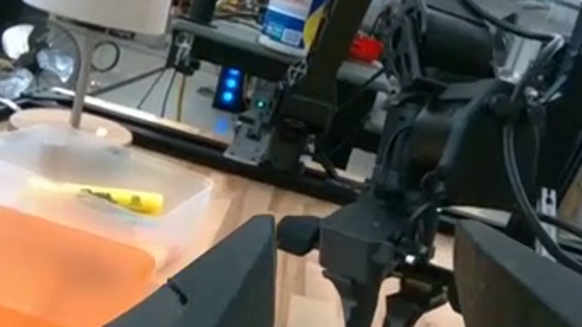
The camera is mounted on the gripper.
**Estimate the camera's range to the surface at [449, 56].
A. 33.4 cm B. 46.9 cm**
A. 33.4 cm

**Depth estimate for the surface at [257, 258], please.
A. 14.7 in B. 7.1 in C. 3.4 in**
C. 3.4 in

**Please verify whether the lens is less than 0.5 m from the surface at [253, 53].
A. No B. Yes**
A. No

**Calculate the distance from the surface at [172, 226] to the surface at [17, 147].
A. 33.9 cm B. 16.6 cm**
B. 16.6 cm

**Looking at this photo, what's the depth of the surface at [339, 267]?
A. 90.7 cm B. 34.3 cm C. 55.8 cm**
B. 34.3 cm

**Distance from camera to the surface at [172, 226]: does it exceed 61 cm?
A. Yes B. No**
B. No

